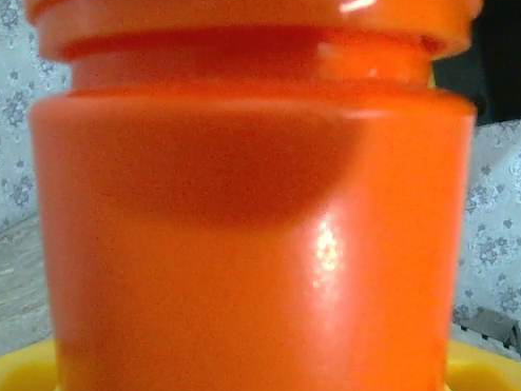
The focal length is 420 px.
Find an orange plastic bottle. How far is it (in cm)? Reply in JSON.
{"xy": [252, 159], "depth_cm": 4.2}
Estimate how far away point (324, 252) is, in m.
0.045
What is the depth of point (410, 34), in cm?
4.7
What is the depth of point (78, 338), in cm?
5.2
